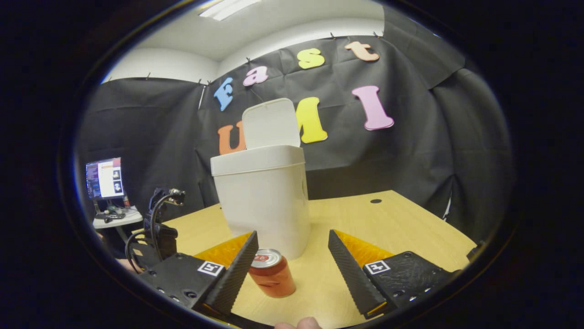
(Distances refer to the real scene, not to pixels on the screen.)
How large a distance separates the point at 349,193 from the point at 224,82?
150.5cm

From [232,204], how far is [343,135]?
2.155 ft

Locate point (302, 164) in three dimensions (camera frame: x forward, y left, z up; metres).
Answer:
(0.380, -0.022, 0.017)

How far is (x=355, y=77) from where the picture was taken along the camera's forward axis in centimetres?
65.4

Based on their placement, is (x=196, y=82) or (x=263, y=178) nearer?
(x=263, y=178)

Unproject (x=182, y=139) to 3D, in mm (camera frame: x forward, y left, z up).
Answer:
(968, 972, 301)

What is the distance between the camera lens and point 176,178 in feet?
2.935

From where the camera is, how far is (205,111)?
3.594 ft

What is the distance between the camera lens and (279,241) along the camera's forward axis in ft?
0.910

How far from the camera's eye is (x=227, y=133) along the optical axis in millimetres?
996

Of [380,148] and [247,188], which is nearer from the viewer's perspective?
[247,188]

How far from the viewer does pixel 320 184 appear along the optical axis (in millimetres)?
780

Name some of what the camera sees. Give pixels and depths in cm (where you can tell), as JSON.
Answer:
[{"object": "monitor", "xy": [104, 177]}, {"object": "lid", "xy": [271, 124], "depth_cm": 44.0}]

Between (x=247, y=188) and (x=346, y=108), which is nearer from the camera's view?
(x=247, y=188)

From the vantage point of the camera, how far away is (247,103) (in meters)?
0.934

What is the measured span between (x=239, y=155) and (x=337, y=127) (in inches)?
24.15

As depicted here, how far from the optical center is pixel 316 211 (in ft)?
1.987

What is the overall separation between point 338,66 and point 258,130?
2.514 ft
